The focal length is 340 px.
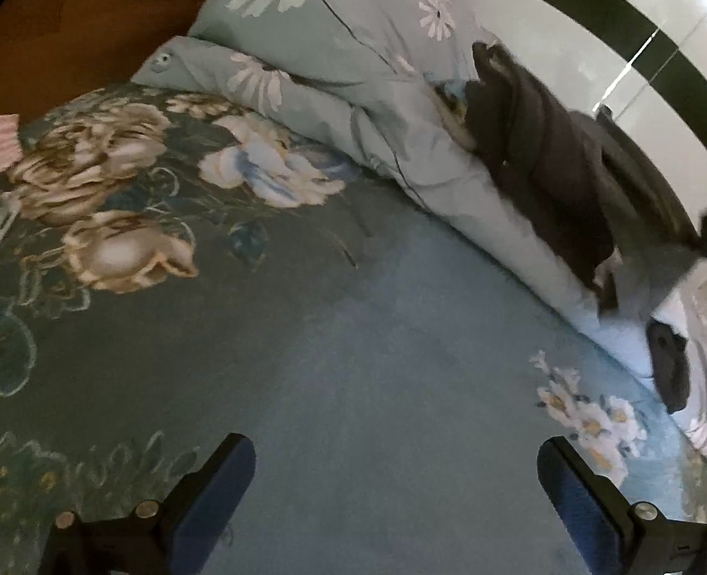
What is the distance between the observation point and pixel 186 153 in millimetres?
318

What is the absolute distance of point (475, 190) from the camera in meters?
0.365

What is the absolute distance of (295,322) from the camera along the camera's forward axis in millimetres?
249

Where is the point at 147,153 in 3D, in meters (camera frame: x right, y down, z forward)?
(-0.220, -0.148, 0.299)

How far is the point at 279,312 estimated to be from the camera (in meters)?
0.250

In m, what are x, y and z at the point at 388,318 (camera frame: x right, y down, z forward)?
(0.029, 0.025, 0.282)

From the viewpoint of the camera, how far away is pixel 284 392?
8.41 inches

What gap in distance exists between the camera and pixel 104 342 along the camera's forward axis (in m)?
0.186

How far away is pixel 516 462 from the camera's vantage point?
0.771 feet

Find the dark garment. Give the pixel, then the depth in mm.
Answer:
(549, 167), 327 mm

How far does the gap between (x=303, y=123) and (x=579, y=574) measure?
56.5 cm

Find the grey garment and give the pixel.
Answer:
(649, 267)

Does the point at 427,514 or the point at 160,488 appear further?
the point at 427,514

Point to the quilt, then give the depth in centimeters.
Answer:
[332,44], 35.0 centimeters

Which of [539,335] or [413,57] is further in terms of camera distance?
[413,57]

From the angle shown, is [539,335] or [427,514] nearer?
[427,514]

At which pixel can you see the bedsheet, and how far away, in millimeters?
[360,362], 248 millimeters

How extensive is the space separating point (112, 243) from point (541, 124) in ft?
1.421

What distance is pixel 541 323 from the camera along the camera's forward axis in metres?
0.357

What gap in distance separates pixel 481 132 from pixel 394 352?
0.277 meters

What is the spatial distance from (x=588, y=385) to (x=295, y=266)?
35.1 centimetres
